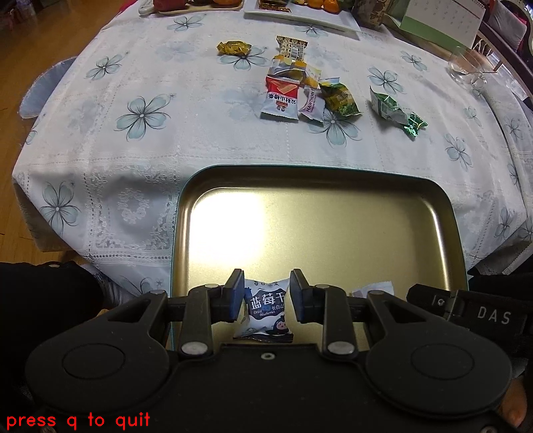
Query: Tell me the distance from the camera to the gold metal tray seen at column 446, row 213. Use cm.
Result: 25 cm.
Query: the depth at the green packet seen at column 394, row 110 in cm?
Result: 29 cm.
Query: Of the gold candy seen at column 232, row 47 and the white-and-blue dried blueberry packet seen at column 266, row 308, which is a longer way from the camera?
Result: The gold candy.
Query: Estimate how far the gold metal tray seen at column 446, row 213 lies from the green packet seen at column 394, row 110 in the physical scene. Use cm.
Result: 15 cm.
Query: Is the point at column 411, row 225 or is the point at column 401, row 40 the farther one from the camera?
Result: The point at column 401, row 40.
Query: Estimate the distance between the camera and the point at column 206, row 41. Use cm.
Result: 34 cm.
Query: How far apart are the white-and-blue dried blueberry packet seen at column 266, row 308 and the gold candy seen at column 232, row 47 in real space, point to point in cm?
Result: 36 cm.
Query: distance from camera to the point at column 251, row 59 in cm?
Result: 33 cm.
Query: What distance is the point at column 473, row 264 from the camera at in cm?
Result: 32 cm.
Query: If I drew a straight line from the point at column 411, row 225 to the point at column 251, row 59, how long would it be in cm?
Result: 33 cm.
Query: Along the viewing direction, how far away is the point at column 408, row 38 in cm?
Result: 45 cm.
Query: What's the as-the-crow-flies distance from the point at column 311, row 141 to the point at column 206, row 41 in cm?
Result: 27 cm.
